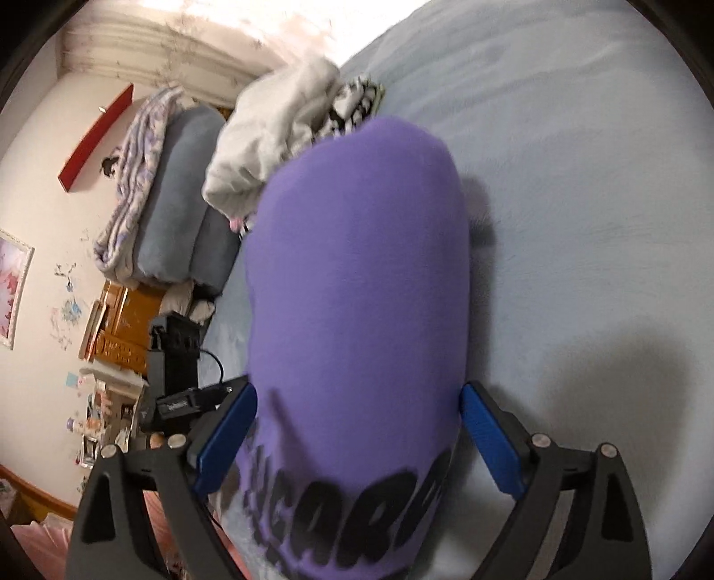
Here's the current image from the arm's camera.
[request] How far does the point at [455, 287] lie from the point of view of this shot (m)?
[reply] 0.112m
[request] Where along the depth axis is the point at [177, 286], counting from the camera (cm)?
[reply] 78.4cm
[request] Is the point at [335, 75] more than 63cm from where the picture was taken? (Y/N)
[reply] N
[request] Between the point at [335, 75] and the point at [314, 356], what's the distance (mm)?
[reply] 475mm
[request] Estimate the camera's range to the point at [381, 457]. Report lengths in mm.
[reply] 90mm
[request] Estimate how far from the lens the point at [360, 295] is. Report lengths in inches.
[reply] 4.0in
